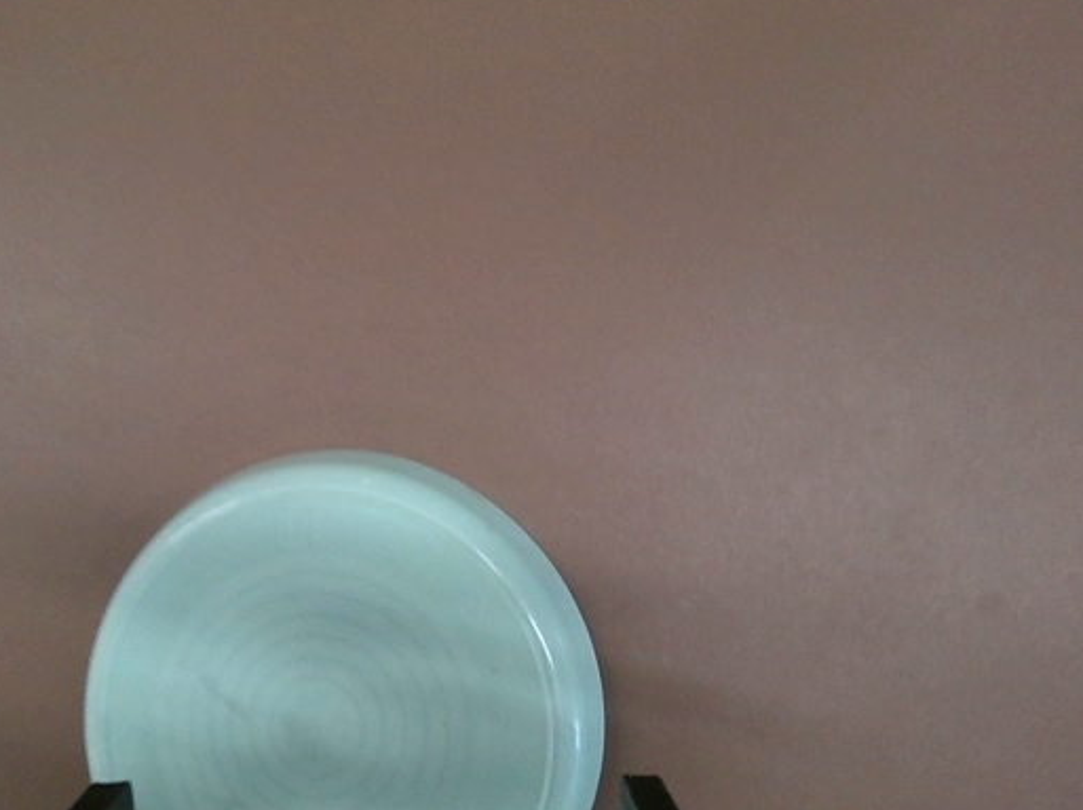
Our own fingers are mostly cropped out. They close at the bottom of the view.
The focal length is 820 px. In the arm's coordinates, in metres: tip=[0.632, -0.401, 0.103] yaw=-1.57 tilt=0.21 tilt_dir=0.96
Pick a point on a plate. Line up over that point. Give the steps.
Plate: at (345, 705)
Going straight down, the gripper lands at: (453, 691)
Error right in the picture ≈ -0.035 m
Error up in the picture ≈ -0.005 m
Picture right, in the arm's axes = (cos(yaw), sin(yaw)) = (cos(-1.57), sin(-1.57)) = (0.001, -1.000)
Picture up, in the arm's axes = (-sin(yaw), cos(yaw)) = (1.000, 0.001)
Move = error right · picture right + error up · picture up = -0.035 · (0.001, -1.000) + (-0.005) · (1.000, 0.001) = (-0.005, 0.035) m
Goal = tip + move = (0.632, -0.401) + (-0.005, 0.035) = (0.627, -0.366) m
Distance to move = √((-0.005)² + 0.035²) = 0.035 m
Lined up before the move (within 0.02 m)? 0.035 ≥ 0.02, so no
